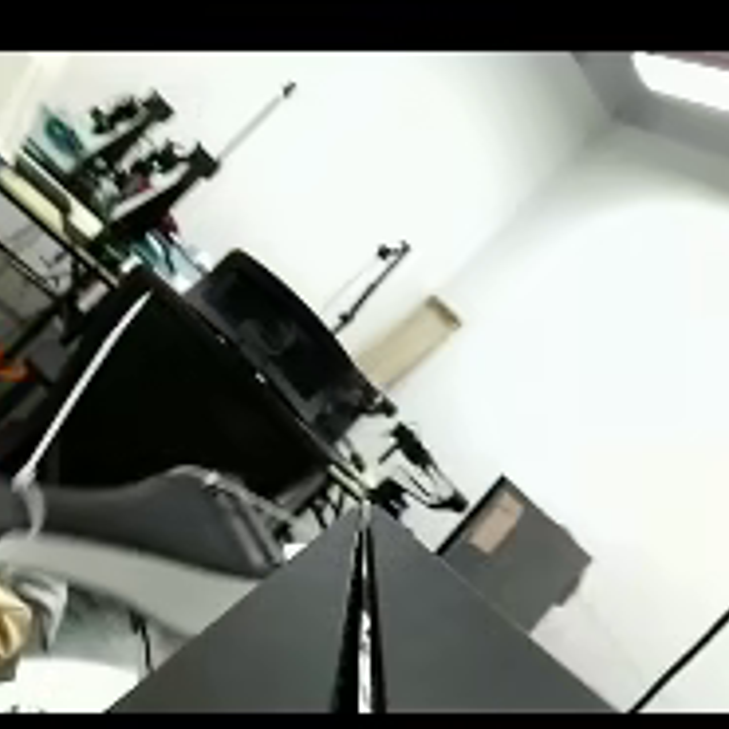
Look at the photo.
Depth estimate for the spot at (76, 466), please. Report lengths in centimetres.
177.2
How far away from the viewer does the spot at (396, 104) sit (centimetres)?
486.0
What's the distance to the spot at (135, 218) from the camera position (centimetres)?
256.3
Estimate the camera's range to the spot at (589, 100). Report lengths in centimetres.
532.3
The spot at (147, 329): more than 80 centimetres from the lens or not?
Yep.
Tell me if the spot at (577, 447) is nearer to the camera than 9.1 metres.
Yep.
